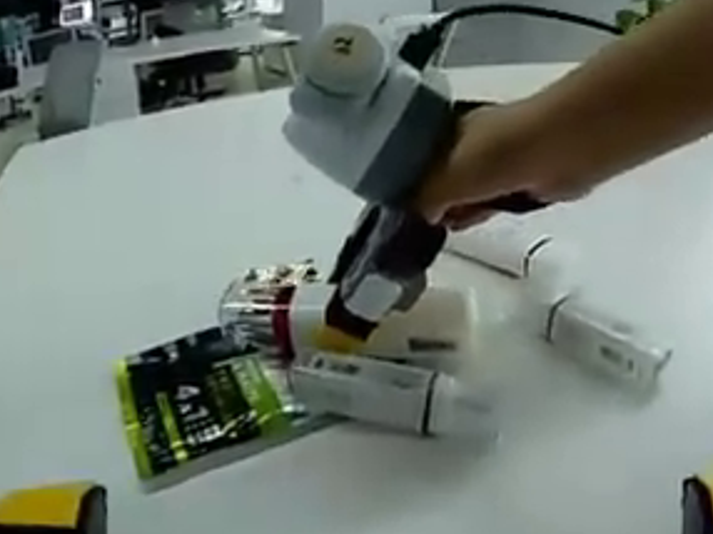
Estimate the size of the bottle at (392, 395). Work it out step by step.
Real span ≈ 11.8 cm
Endpoints: (290, 372), (494, 418)
Span in the image = √((494 − 290)² + (418 − 372)²) = 209 px
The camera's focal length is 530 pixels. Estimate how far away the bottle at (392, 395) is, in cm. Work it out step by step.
Depth = focal length × real span / span in the image = 530 × 11.8 / 209 = 29.9 cm
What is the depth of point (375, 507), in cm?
24.4
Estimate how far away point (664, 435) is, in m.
0.271
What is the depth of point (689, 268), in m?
0.436
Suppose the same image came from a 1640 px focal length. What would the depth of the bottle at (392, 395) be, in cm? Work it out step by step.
Depth = focal length × real span / span in the image = 1640 × 11.8 / 209 = 92.6 cm
